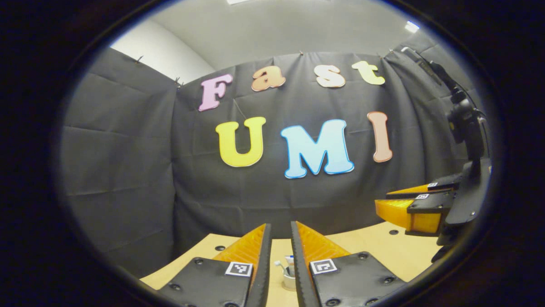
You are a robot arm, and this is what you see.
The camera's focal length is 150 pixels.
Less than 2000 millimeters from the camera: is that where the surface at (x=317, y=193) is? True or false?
True.
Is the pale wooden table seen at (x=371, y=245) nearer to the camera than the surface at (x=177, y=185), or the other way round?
Closer: the pale wooden table seen at (x=371, y=245)
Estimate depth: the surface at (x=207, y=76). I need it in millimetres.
The camera is 1058 millimeters from the surface at (x=207, y=76).
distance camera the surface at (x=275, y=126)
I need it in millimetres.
About 848 millimeters from the camera.
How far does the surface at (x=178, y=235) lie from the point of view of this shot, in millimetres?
Looks like 840 millimeters.
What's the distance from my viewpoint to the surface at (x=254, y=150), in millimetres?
About 845 millimeters from the camera.
